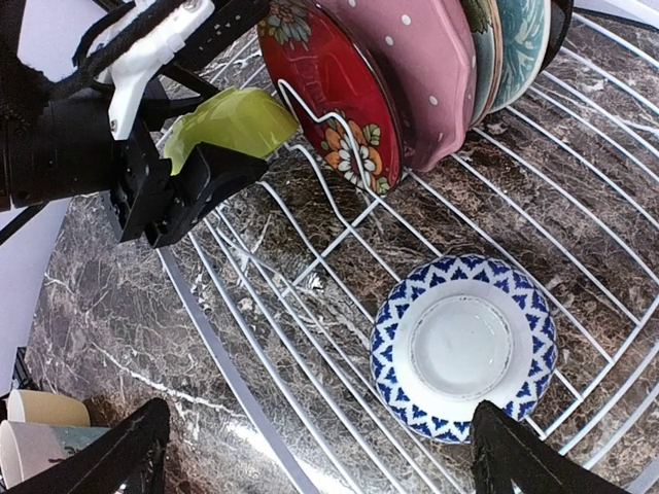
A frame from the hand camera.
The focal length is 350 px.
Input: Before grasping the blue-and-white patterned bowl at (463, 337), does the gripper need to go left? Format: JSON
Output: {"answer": false}
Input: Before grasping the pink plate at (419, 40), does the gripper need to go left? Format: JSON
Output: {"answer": false}
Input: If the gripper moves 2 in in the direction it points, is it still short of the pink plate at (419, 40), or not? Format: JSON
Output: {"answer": true}
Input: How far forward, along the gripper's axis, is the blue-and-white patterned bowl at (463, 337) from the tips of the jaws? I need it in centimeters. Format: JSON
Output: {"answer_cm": 5}
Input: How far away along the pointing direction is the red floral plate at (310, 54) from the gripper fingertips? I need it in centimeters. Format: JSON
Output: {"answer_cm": 19}
